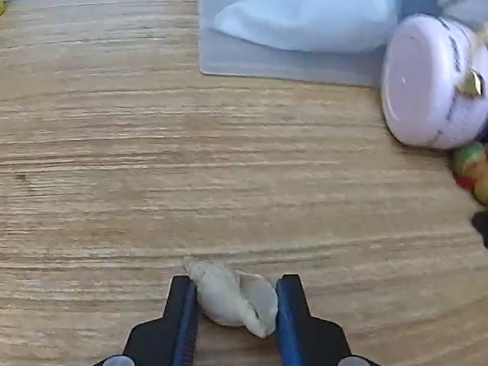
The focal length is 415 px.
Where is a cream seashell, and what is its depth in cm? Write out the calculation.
Position in the image: (235, 297)
Opposite edges: (219, 325), (237, 270)
Size in the image = √((237 − 219)² + (325 − 270)²) = 58 px
Physical size ≈ 1.8 cm
Depth = focal length × physical size ÷ size in the image = 415 × 1.8 ÷ 58 = 12.9 cm
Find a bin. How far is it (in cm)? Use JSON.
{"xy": [239, 51], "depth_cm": 20.6}
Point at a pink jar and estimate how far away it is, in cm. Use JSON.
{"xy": [435, 79], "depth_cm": 15.4}
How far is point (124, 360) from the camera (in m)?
0.08
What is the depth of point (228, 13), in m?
0.19
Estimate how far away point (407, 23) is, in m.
0.17
